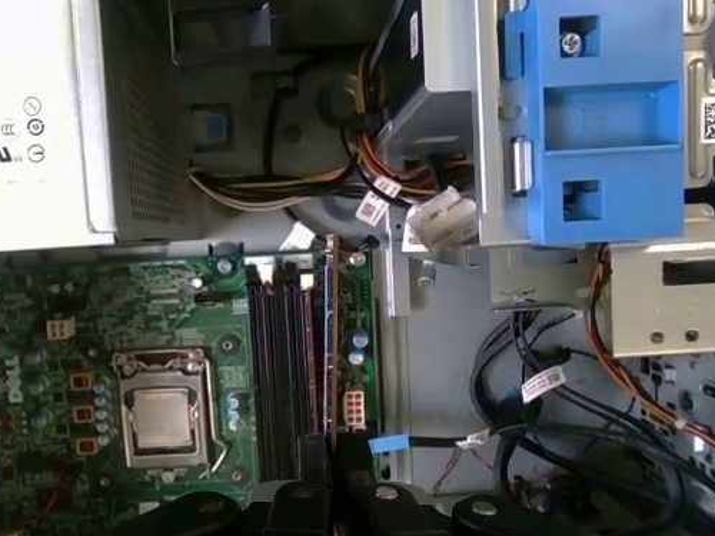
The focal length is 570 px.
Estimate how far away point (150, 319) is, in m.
0.311
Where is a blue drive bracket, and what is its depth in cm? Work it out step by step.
Position in the image: (594, 46)
Edges: (518, 88), (682, 87)
Apparent span = √((682 - 518)² + (88 - 87)²) = 164 px
Physical span ≈ 4.2 cm
Distance = focal length · physical span / apparent span = 570 · 4.2 / 164 = 14.6 cm
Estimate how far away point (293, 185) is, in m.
0.305
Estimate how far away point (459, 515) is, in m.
0.105
